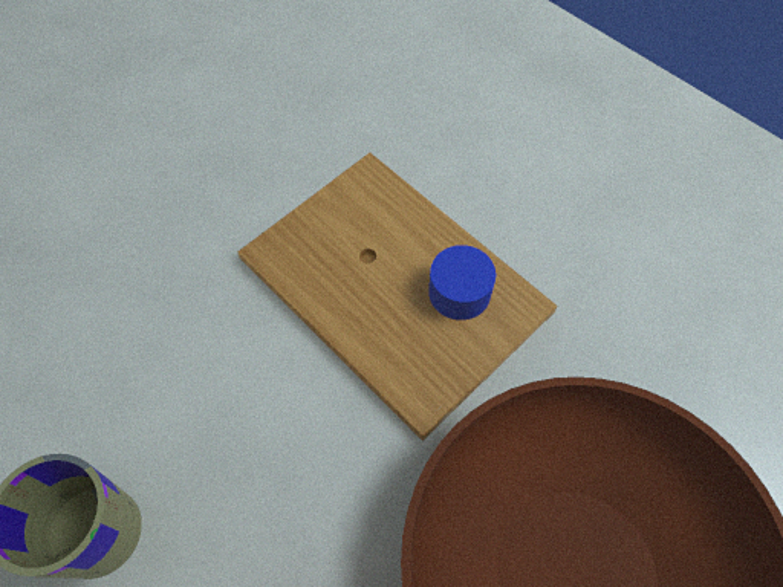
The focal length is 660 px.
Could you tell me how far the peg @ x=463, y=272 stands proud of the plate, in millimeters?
22mm
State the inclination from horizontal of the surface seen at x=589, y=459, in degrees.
28°
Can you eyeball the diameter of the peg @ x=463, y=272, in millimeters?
35mm
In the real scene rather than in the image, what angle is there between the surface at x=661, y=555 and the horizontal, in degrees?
22°
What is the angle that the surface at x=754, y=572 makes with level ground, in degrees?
51°
